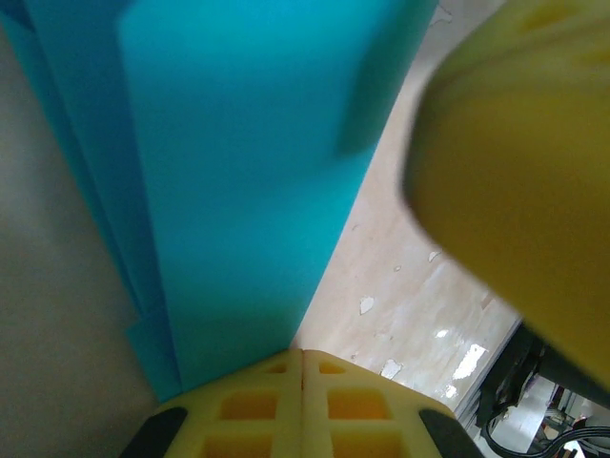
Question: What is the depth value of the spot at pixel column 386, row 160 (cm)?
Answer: The camera is 10 cm from the spot at pixel column 386, row 160.

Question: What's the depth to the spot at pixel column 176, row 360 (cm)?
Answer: Depth: 7 cm.

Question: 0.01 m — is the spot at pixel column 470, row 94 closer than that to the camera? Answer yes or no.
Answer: no

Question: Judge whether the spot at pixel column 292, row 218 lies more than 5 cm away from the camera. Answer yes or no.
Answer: yes

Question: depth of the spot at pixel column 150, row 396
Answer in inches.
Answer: Around 3 in.

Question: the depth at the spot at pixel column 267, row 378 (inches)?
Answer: Approximately 3 in.

